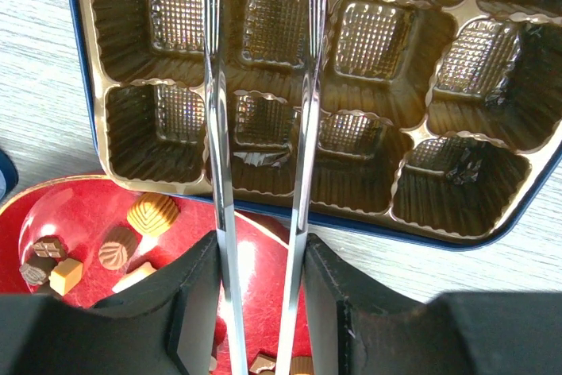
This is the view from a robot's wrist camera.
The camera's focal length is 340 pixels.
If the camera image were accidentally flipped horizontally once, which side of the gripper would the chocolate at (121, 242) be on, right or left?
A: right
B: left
A
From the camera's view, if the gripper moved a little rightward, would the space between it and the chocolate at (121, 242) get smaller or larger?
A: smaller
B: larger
B
